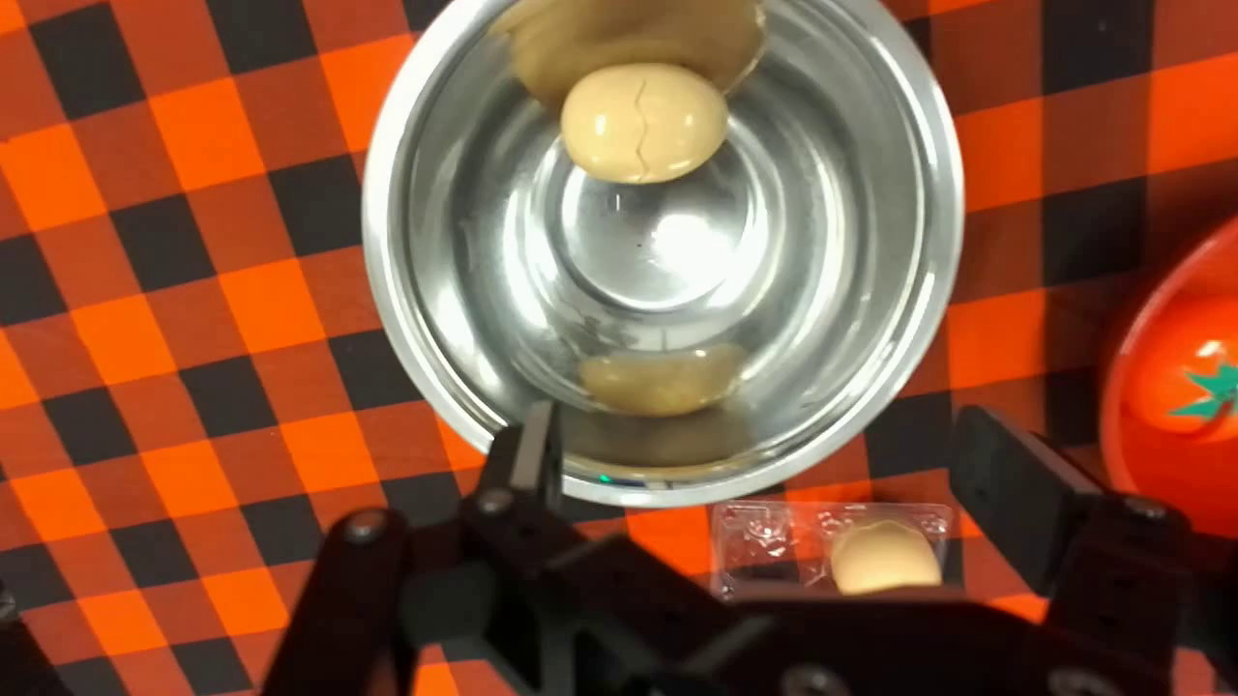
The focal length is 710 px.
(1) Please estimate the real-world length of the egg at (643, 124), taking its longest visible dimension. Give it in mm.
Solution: 64
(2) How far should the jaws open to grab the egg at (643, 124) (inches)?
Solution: 1.7
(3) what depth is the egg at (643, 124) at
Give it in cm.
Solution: 26.1
